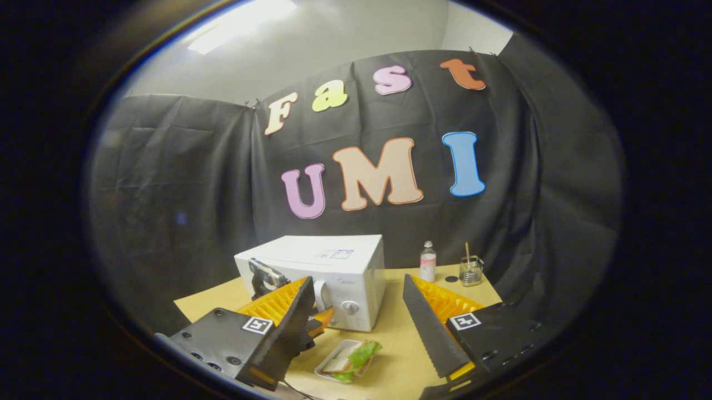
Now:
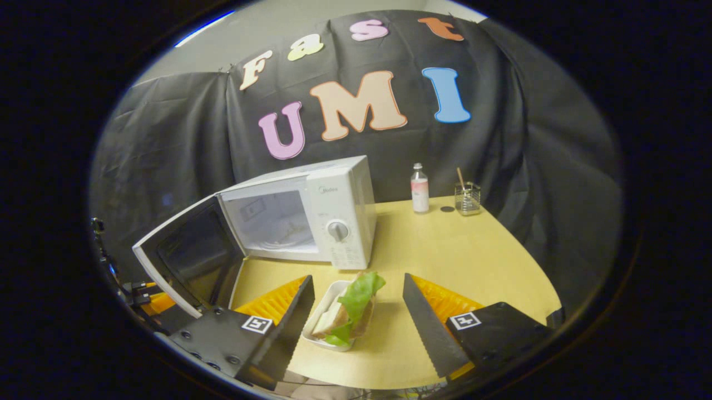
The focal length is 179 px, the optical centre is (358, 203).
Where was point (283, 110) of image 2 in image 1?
[306, 169]
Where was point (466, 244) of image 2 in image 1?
hidden
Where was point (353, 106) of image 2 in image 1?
[373, 178]
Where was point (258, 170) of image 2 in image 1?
[279, 223]
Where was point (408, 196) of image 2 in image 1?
[417, 266]
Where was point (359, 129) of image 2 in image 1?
[377, 202]
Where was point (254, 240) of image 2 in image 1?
hidden
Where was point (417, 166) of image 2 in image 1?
[427, 245]
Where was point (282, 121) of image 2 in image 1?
[304, 180]
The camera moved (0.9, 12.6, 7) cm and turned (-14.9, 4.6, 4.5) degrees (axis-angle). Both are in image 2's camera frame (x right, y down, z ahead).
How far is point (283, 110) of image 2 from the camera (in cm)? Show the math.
Same point in image 1: (306, 169)
Lens distortion: too large to triangulate
Depth ≈ 69.6 cm
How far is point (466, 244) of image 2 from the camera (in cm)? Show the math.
Same point in image 1: hidden, so can't triangulate
Depth ≈ 37.9 cm
